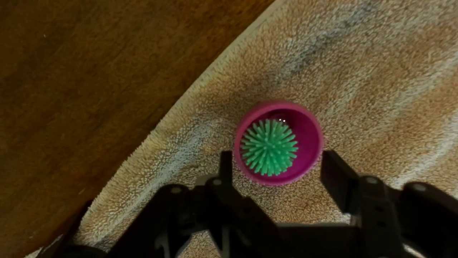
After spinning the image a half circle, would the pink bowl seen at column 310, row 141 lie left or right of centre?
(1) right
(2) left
(2) left

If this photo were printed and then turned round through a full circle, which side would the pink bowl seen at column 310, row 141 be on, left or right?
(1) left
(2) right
(2) right

